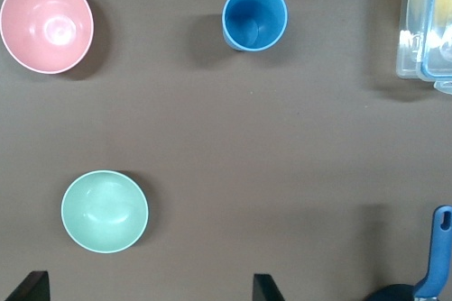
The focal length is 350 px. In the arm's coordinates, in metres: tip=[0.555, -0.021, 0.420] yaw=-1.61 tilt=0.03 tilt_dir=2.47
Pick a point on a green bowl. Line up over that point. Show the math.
Green bowl: pixel (104, 206)
Spot straight below the gripper: (173, 154)
Gap right in the picture ≈ -0.118 m
Gap up in the picture ≈ -0.088 m
Picture right, in the arm's axes = (cos(yaw), sin(yaw)) = (cos(-1.61), sin(-1.61)) = (-0.039, -0.999)
Picture up, in the arm's axes = (-sin(yaw), cos(yaw)) = (0.999, -0.039)
Move = gap right × picture right + gap up × picture up = -0.118 × (-0.039, -0.999) + (-0.088) × (0.999, -0.039) = (-0.083, 0.121) m
New position = tip + move = (0.555, -0.021) + (-0.083, 0.121) = (0.472, 0.100) m
Length of the move = √((-0.083)² + 0.121²) = 0.147 m
Lined up already (within 0.02 m)? 0.147 ≥ 0.02, so no
